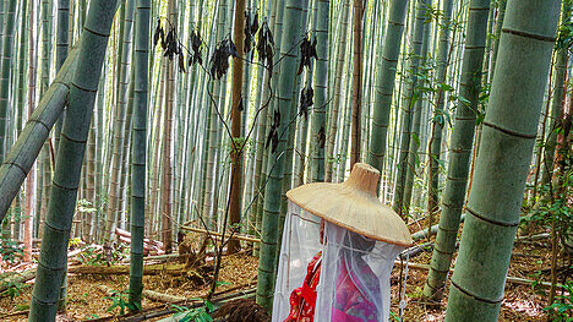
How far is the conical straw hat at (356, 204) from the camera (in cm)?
173.0
